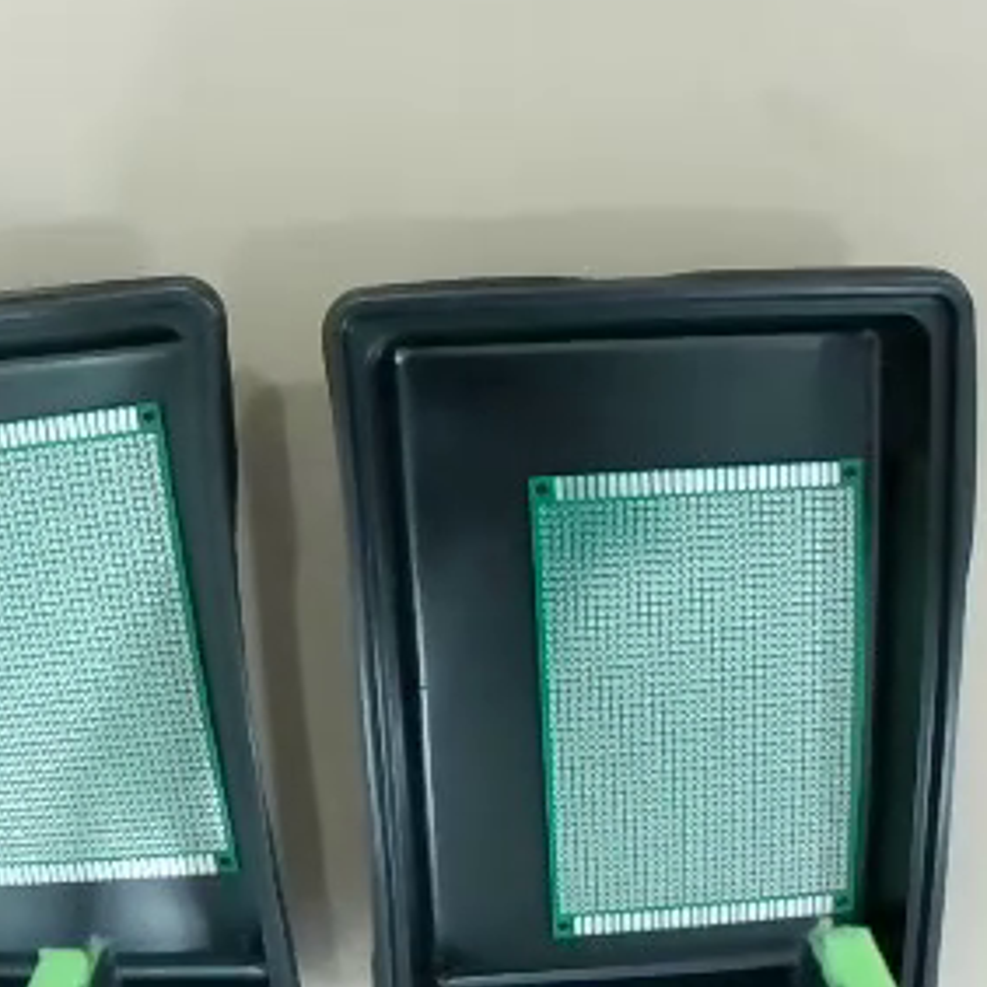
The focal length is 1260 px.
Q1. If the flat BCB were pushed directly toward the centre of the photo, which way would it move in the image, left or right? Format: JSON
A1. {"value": "right"}

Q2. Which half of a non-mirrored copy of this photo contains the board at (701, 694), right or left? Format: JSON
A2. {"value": "right"}

